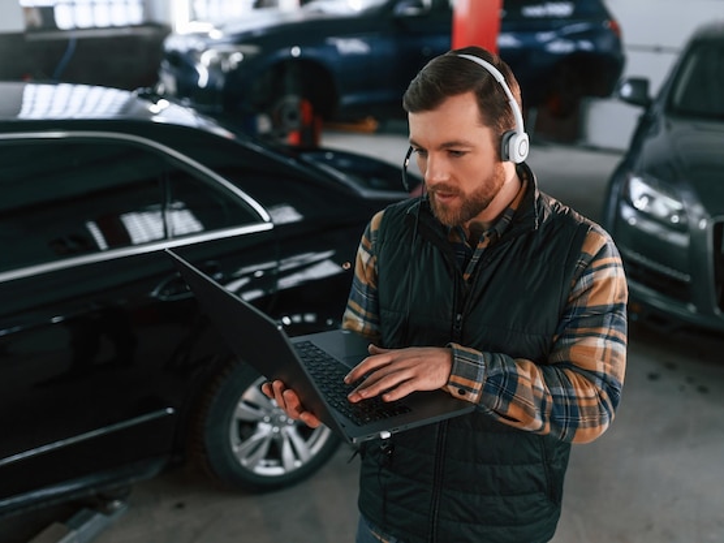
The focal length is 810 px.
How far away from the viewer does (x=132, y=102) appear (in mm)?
2849

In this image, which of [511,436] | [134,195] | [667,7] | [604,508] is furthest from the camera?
[667,7]

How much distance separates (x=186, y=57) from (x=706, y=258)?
15.3 feet

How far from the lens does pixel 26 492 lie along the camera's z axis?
245cm

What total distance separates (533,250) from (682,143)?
325cm

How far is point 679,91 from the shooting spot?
489 cm

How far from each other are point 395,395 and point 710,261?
2.90 meters

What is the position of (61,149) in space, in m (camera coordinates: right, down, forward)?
(-0.91, -0.37, 2.49)

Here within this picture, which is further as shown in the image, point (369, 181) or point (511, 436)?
point (369, 181)

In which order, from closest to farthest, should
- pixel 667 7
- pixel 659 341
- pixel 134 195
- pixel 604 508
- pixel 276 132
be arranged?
pixel 134 195, pixel 604 508, pixel 659 341, pixel 276 132, pixel 667 7

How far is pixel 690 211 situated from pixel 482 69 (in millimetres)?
2775

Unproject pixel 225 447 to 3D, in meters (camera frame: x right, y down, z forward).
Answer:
(-0.47, 0.61, 2.83)

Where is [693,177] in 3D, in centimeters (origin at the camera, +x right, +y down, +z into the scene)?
(161, -46, 392)

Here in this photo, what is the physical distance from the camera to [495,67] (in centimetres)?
139

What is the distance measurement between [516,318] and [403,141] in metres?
7.96

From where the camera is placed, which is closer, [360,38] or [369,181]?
[369,181]

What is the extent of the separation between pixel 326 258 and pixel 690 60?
10.9 ft

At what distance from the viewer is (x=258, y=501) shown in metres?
2.98

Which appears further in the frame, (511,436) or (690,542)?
(690,542)

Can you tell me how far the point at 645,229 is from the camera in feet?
13.1

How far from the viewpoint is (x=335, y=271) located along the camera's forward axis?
2.87 m

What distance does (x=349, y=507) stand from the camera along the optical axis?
2.97 m

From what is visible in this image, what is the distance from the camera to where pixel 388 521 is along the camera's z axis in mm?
1573
